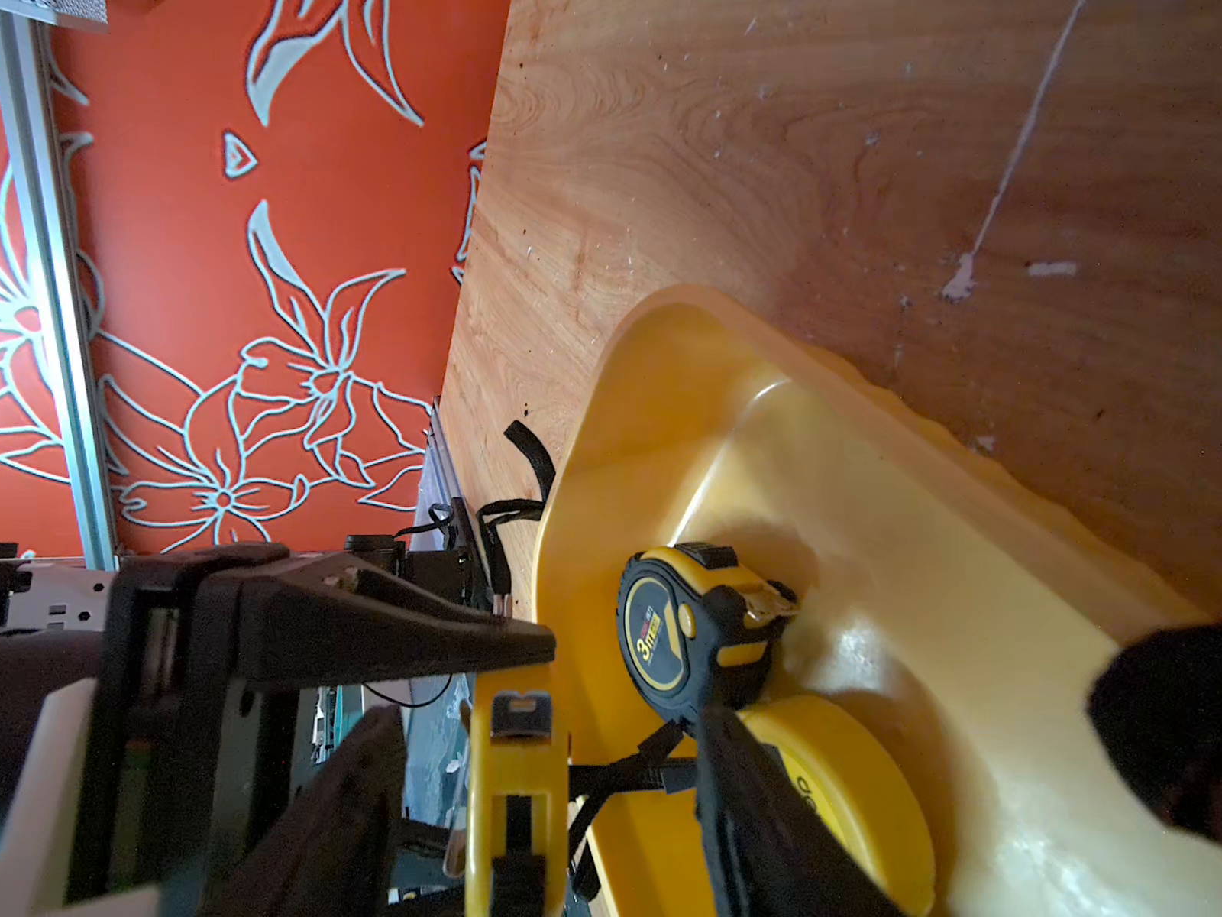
**Question:** I'm curious how wide the black tape measure is.
**Answer:** approximately 0.061 m

**Question:** Can you tell how far the black tape measure is from the camera?
**Answer:** approximately 0.174 m

